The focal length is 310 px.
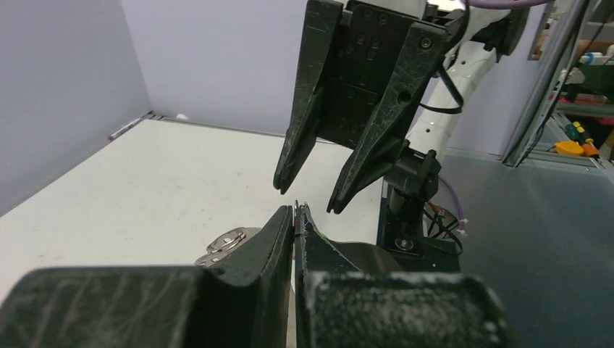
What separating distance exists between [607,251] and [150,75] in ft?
3.768

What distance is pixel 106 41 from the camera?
31.08 inches

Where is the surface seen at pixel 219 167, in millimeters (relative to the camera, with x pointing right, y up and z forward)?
(-201, 25, 732)

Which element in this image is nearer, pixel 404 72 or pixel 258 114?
pixel 404 72

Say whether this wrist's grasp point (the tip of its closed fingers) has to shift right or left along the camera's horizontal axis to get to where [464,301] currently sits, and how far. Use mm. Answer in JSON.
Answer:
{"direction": "right", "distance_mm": 21}

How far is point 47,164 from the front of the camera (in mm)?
703

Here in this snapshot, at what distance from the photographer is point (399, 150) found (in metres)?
0.226

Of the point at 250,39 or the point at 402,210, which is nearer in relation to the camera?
the point at 402,210

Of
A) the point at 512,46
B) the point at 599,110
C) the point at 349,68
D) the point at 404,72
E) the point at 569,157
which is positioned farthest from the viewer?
the point at 599,110

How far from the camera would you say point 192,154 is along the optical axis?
0.777 m

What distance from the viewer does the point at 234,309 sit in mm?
47

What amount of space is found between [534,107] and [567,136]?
0.387 m

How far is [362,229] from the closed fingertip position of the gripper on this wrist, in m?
0.450

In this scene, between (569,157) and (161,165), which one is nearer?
(161,165)

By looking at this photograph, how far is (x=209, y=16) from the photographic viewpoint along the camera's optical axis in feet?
2.556

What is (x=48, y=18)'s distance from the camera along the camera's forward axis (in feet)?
2.118

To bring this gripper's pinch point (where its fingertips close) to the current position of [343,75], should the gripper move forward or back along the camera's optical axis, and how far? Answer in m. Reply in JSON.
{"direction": "forward", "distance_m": 0.071}

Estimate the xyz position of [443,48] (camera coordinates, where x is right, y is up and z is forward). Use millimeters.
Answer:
(81, 75, 181)

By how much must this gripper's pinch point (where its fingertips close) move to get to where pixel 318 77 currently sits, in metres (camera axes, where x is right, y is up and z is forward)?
(0.013, 0.081, 0.050)

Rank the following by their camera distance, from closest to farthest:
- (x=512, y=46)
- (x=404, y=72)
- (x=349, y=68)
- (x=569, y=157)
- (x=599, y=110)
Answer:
1. (x=404, y=72)
2. (x=349, y=68)
3. (x=512, y=46)
4. (x=569, y=157)
5. (x=599, y=110)

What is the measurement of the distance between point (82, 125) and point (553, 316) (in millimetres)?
1023

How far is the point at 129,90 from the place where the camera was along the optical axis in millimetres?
900

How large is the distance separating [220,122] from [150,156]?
256mm

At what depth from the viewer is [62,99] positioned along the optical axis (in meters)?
0.708

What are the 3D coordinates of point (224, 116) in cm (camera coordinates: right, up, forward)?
(-24.1, 18.4, 93.7)

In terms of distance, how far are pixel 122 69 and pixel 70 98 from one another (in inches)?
6.95

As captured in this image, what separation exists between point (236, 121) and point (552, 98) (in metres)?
0.782
